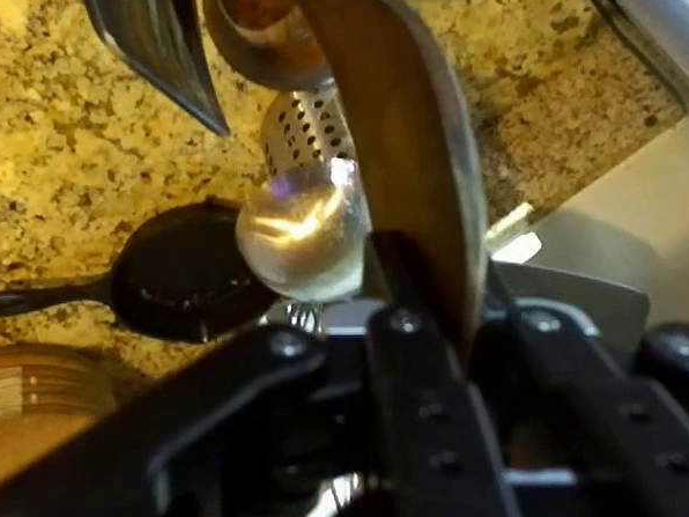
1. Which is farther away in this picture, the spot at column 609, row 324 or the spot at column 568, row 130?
The spot at column 568, row 130
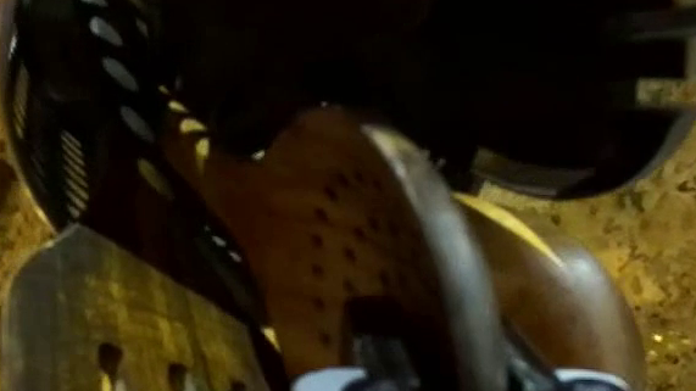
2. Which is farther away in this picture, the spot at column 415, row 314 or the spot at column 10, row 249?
The spot at column 10, row 249
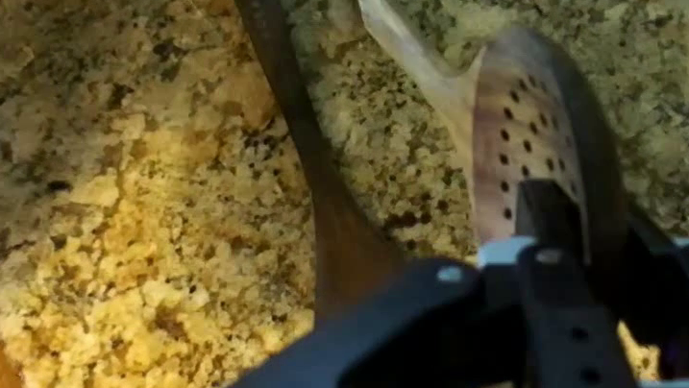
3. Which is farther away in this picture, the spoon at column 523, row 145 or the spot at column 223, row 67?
The spot at column 223, row 67
